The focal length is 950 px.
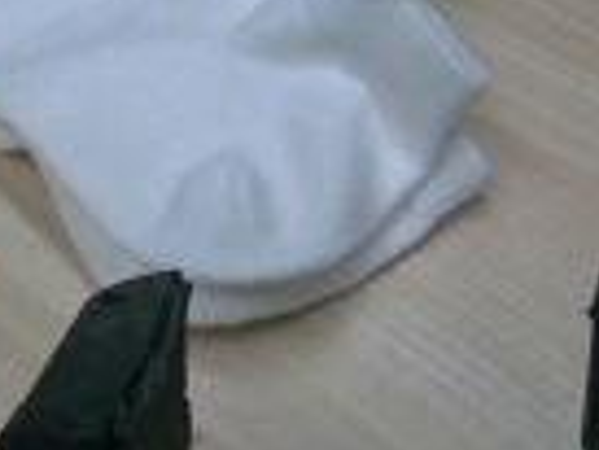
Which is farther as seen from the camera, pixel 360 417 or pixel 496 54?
pixel 496 54

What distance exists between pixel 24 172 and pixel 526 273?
9.3 centimetres

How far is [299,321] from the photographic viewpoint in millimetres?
158

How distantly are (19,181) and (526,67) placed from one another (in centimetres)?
10.0

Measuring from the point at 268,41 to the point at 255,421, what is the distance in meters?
0.07

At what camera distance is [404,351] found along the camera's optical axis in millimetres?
154

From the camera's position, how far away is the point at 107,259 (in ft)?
0.52

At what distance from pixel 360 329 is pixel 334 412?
0.02 metres

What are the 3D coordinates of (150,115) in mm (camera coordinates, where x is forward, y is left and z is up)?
(172, 27, 19)

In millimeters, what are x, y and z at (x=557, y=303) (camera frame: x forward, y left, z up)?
(159, -43, -13)

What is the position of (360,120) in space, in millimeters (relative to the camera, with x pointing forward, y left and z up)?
(170, -11, 18)

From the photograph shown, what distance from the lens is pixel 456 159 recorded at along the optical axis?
0.566 feet

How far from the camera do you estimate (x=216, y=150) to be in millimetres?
166

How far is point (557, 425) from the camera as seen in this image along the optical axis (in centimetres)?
14.6

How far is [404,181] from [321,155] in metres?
0.02

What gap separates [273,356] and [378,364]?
17 millimetres

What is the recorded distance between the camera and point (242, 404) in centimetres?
15.0

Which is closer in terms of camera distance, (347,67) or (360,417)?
(360,417)

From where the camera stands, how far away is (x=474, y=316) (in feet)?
0.52

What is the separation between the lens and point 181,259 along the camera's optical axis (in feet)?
0.51
